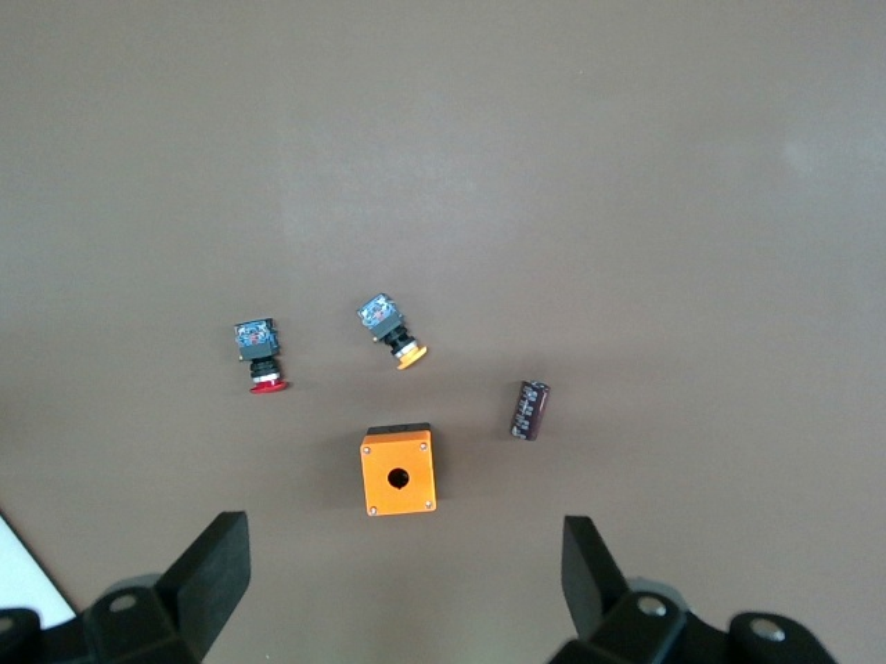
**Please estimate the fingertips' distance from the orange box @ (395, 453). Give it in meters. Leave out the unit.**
0.395

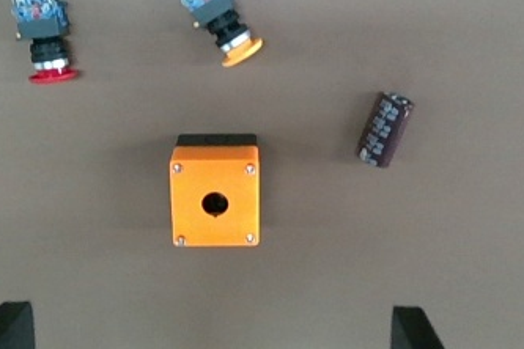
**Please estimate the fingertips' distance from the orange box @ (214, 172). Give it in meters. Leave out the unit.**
0.330

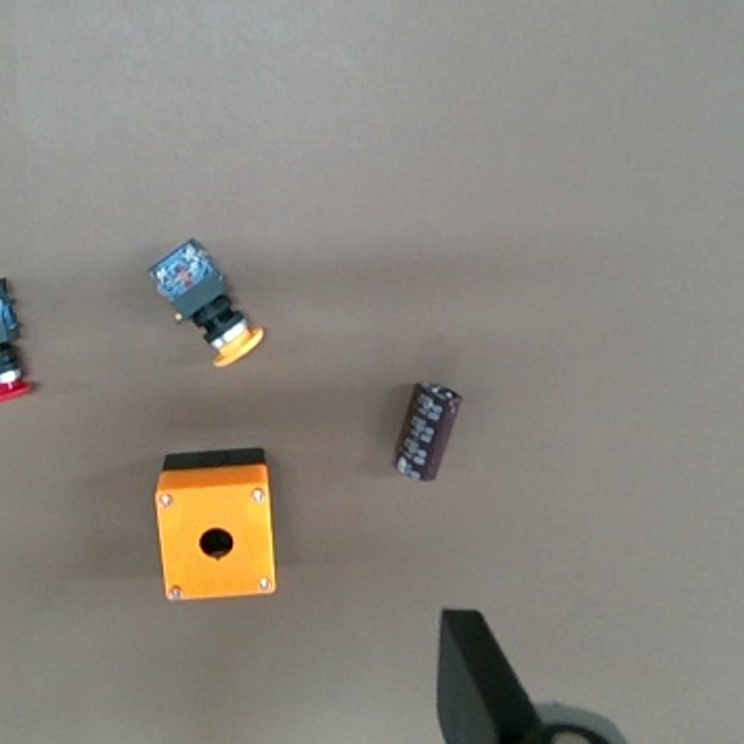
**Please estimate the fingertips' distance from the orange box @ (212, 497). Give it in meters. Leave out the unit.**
0.355

